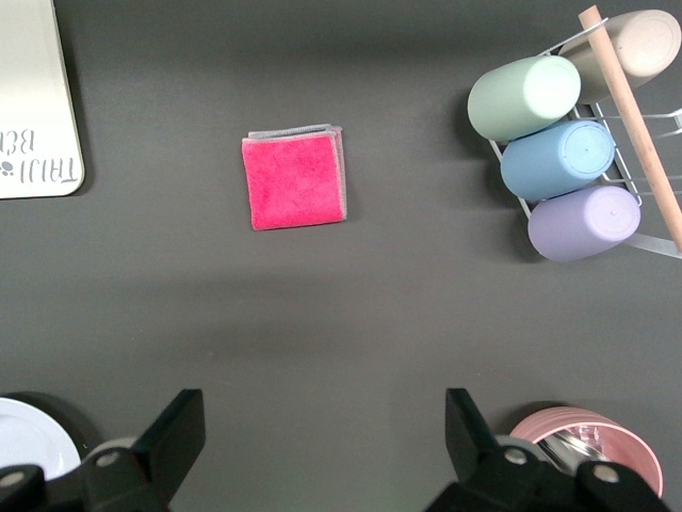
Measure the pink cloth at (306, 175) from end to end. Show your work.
Real size ~ 12.0 cm
Edge pixels: (247, 182), (343, 172)
Size in pixels = sqrt((343 - 247)**2 + (182 - 172)**2) = 97 px
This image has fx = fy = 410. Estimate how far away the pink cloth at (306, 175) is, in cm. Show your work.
Depth = focal length * real size / size in pixels = 410 * 12.0 / 97 = 50.7 cm
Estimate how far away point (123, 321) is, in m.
0.58
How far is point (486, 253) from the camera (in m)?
0.54
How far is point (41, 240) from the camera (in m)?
0.56
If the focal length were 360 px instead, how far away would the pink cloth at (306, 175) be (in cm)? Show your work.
Depth = focal length * real size / size in pixels = 360 * 12.0 / 97 = 44.5 cm
